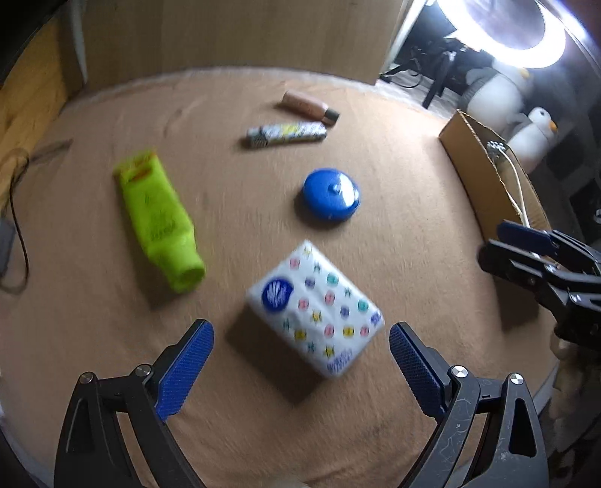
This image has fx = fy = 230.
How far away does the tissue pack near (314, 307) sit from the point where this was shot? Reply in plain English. The distance from the camera to the tissue pack near (314, 307) is 13.3 centimeters.
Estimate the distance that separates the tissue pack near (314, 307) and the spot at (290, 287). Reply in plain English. As the crow flies, the tissue pack near (314, 307) to the spot at (290, 287) is 1.9 centimeters.
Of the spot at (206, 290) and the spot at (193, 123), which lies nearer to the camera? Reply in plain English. Weighing the spot at (206, 290) against the spot at (193, 123) for camera distance, the nearer is the spot at (206, 290).
